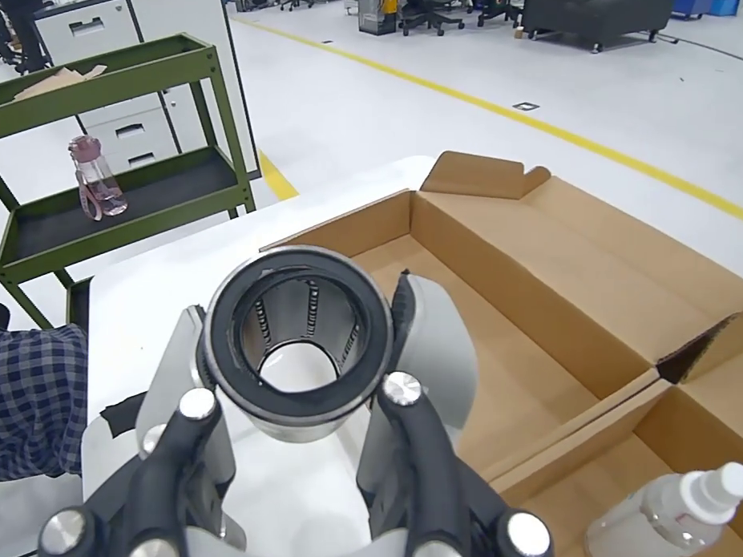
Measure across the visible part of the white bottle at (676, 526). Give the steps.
Actual size: about 4.2 cm
Edge pixels: (656, 478), (690, 556)
Size in pixels = sqrt((690 - 656)^2 + (556 - 478)^2) = 85 px
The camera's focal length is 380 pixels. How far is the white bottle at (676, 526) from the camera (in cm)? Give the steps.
Depth = focal length * actual size / size in pixels = 380 * 4.2 / 85 = 18.8 cm
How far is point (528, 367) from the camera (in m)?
0.36
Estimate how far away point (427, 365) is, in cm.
9.9
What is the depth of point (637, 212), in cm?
139.1
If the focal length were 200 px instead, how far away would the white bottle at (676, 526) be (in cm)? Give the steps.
Depth = focal length * actual size / size in pixels = 200 * 4.2 / 85 = 9.9 cm
